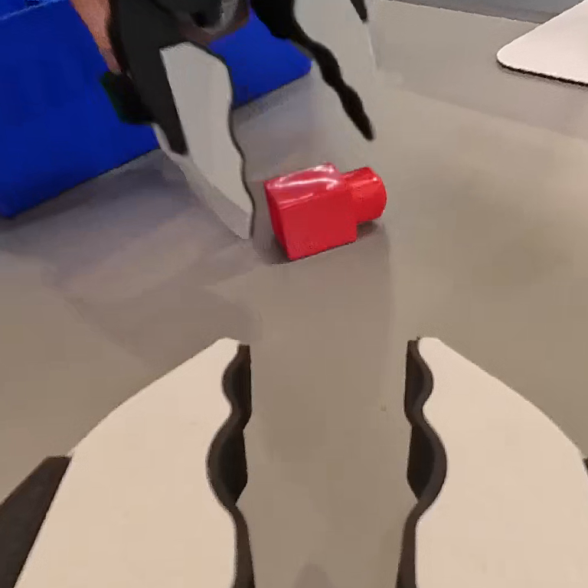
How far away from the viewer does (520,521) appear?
0.076 m

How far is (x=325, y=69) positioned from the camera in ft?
1.045

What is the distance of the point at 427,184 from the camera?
14.48 inches

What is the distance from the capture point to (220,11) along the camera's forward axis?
0.872 feet

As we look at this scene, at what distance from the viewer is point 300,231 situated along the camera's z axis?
31.7 centimetres

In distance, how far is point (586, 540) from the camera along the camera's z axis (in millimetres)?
73

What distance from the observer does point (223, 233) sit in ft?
1.183

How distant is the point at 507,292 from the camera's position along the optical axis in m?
0.280

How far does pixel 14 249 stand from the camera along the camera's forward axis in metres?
0.382
